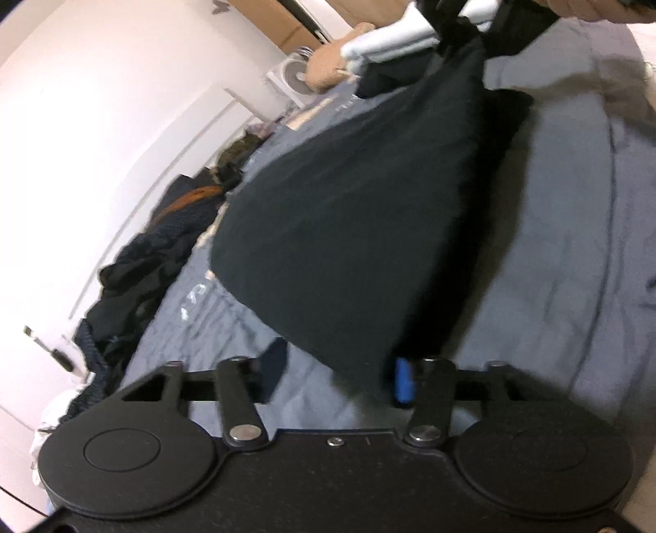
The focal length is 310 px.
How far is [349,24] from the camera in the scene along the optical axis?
4.431 feet

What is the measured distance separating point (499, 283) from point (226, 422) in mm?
137

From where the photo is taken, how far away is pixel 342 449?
5.6cm

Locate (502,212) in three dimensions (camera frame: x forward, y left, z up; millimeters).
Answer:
(164, -101, 35)

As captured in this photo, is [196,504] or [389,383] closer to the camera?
[196,504]

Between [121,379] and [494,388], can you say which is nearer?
[494,388]

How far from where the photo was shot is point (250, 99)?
172.8 cm

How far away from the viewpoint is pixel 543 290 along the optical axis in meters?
0.12

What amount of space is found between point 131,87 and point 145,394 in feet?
6.87

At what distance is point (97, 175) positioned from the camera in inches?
51.74

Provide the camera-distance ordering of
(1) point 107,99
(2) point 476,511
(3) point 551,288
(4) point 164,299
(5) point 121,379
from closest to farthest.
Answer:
(2) point 476,511, (3) point 551,288, (5) point 121,379, (4) point 164,299, (1) point 107,99

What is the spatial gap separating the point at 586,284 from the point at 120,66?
2290 mm

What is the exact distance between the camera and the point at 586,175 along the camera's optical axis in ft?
0.43

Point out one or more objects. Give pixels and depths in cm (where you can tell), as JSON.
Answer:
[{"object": "grey quilt", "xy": [574, 245], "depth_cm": 11.8}, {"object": "black garment", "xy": [361, 213]}]

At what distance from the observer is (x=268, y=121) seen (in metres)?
1.82

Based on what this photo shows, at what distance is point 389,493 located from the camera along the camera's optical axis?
0.04 meters

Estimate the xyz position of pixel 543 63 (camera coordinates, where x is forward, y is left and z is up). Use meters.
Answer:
(0.207, -0.216, 0.215)

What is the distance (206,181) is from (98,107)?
1.20 metres
